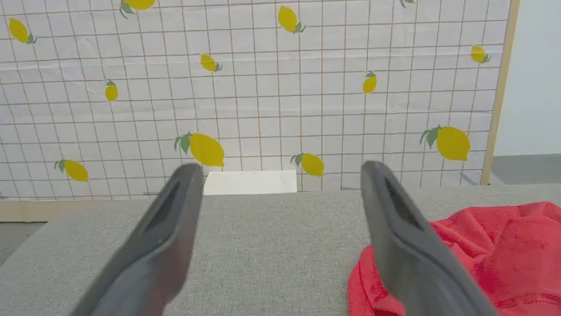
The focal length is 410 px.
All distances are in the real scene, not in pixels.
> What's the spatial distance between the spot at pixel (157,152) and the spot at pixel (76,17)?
34.4 cm
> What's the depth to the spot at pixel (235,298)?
31.6 cm
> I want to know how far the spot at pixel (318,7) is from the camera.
83.0 cm
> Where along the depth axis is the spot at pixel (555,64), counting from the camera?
106.4 cm
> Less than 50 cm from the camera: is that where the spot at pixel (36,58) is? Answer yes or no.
no
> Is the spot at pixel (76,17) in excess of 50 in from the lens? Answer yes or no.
no
